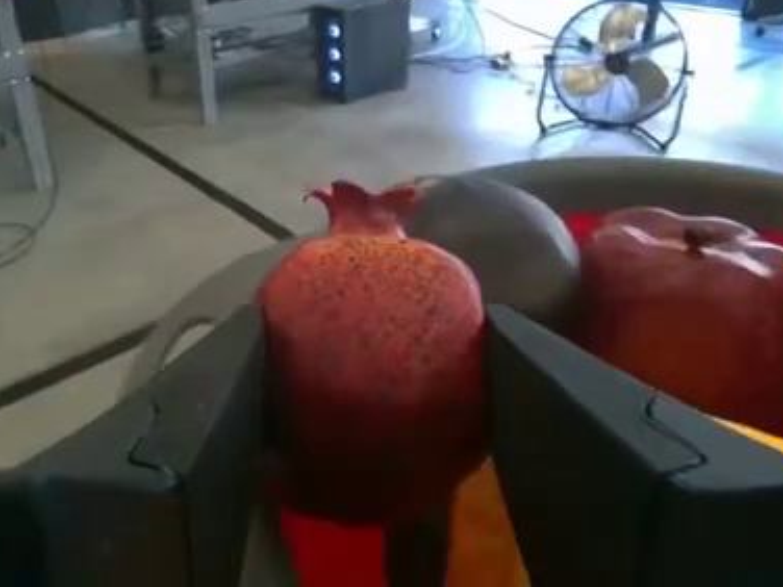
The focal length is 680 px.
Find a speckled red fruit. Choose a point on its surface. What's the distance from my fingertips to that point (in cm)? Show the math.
Where the fingertips would meet: at (381, 337), depth ≈ 11.0 cm
Speckled red fruit: at (371, 296), depth ≈ 9.6 cm
Ahead = object depth - fingertip depth = 9.6 - 11.0 = -1.4 cm
Right of the fingertips ≈ -0.3 cm
Down from the fingertips ≈ -0.8 cm
Distance = √(ahead² + right² + down²) = √((-1.4)² + (-0.3)² + (-0.8)²) = 1.6 cm
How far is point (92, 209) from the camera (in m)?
2.67
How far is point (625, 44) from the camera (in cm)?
301.5
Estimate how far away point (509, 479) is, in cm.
9.0
